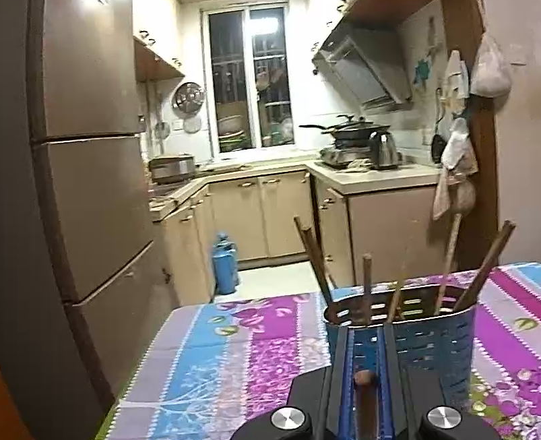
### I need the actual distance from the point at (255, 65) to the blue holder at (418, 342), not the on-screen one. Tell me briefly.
Approximately 11.6ft.

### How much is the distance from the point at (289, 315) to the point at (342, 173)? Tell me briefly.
roughly 4.9ft

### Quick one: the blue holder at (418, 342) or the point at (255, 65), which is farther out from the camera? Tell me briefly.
Probably the point at (255, 65).

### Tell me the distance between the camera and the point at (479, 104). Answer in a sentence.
The point at (479, 104) sits about 4.8ft away.

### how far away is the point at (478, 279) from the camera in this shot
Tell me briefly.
Close to 1.2ft.

